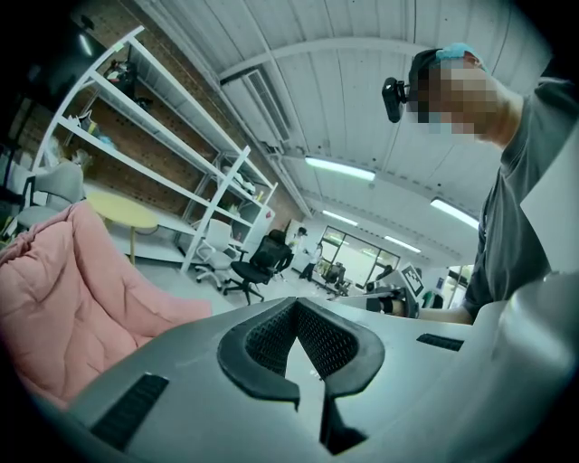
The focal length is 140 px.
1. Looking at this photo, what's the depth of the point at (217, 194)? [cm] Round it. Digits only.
170
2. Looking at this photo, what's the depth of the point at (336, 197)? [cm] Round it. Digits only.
399
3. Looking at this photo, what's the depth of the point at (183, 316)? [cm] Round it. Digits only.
42
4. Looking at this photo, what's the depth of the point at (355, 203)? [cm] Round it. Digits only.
375
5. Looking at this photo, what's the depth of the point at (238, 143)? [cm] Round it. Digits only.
223
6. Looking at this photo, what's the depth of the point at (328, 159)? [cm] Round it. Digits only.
246
